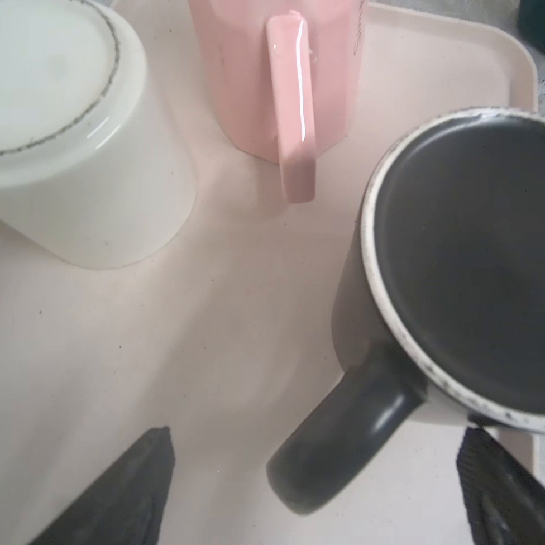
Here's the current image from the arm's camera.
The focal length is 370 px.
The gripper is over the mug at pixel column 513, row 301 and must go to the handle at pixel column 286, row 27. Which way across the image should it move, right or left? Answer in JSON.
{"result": "left"}
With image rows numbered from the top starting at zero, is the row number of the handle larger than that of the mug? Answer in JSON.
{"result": "no"}
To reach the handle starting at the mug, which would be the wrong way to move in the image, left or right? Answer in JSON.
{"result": "right"}
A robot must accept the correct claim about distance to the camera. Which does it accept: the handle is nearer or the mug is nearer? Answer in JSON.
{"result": "the mug is nearer"}
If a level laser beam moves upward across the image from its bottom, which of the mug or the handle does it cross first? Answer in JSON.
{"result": "the mug"}
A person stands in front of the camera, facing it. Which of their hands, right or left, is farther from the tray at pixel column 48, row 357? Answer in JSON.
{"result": "left"}
